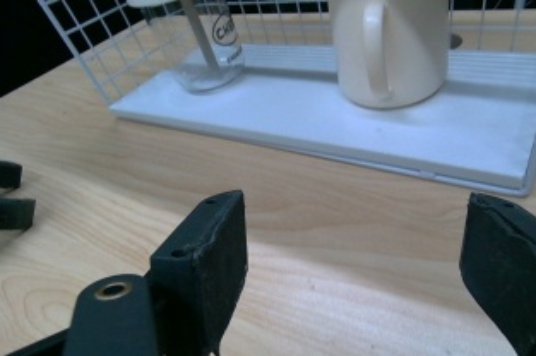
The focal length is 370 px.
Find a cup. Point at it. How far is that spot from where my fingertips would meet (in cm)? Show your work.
Where the fingertips would meet: at (354, 226), depth ≈ 11.2 cm
Cup: at (389, 31), depth ≈ 23.2 cm
Ahead = object depth - fingertip depth = 23.2 - 11.2 = 12.0 cm
Right of the fingertips ≈ 3.2 cm
Down from the fingertips ≈ -11.5 cm
Total distance = sqrt(ahead^2 + right^2 + down^2) = sqrt(12.0^2 + 3.2^2 + (-11.5)^2) = 16.9 cm
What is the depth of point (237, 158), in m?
0.301
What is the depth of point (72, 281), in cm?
23.8
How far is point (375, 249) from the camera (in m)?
0.211
